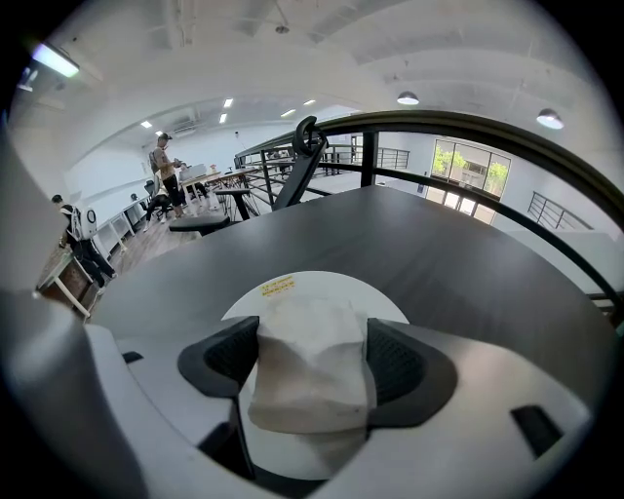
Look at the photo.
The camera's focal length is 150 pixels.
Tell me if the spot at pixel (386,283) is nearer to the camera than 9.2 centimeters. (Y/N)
N

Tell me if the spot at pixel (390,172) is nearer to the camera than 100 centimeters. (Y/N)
Y

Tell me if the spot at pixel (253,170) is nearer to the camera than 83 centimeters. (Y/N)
N

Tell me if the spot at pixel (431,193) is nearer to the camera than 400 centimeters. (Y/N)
N

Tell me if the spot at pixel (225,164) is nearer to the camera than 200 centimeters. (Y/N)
N

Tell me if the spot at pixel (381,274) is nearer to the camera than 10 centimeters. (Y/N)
N

